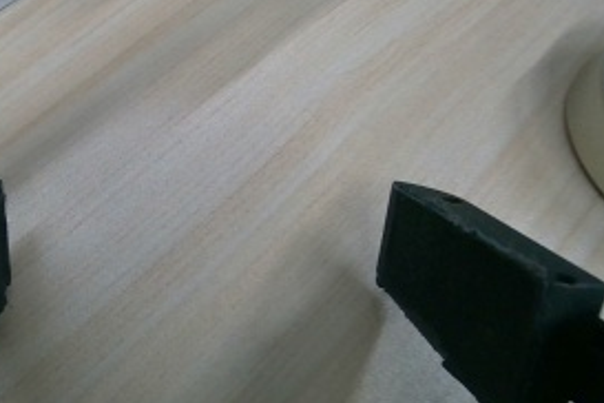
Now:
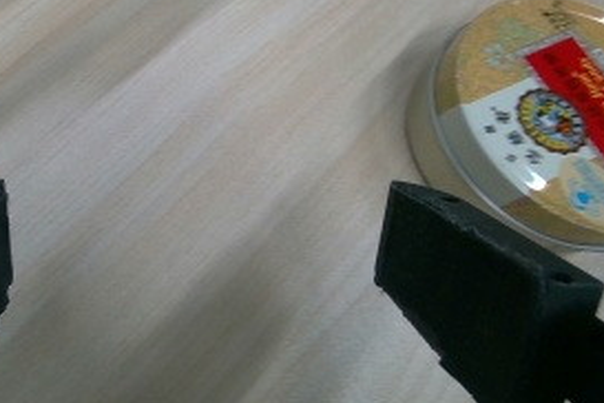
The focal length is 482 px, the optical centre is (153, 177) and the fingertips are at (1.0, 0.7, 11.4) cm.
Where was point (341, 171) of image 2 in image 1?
[495, 180]
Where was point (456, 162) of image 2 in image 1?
out of view
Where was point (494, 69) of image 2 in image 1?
out of view
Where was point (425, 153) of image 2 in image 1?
[598, 161]
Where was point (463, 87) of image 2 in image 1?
out of view
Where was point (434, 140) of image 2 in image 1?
out of view
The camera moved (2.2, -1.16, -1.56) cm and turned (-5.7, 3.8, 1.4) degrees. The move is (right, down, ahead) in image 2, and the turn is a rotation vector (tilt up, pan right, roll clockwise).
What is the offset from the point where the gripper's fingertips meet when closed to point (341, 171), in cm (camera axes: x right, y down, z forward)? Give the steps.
Match in image 1: (495, 180)
Lens distortion: small
Corrected for the turn = (495, 180) rotated by (5.7, -3.8, -1.4) degrees = (450, 125)
Parallax in x = 450 − 341 = 109 px
Pixels from centre = 450 − 153 = 297 px
Depth = (focal length × move right − pixels from centre × move ahead) / parallax = (482 × 2.2 − 297 × (-1.56)) / 109 = (1060.4 − (-463.32)) / 109 = 1523.72 / 109 = 14.0 cm
Right of the camera = (x − centre x) × depth / focal length = (341 − 153) × 14.0 / 482 = 5.5 cm
Down from the camera = (y − centre y) × depth / focal length = (171 − 177) × 14.0 / 482 = -0.2 cm
From the fingertips = (right, down, depth) − fingertips = (5.5, -0.2, 14.0) − (1.0, 0.7, 11.4) = (4.5, -0.9, 2.6) cm
Between the fingers? no
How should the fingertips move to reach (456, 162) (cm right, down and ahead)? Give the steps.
Match in image 1: out of view, so can't triangulate
Depth ≈ 12.3 cm
Right of the camera = (x − centre x) × depth / focal length = (456 − 153) × 12.3 / 482 = 7.7 cm
Down from the camera = (y − centre y) × depth / focal length = (162 − 177) × 12.3 / 482 = -0.4 cm
From the fingertips = (right, down, depth) − fingertips = (7.7, -0.4, 12.3) − (1.0, 0.7, 11.4) = (6.7, -1.1, 0.9) cm
Between the fingers? no
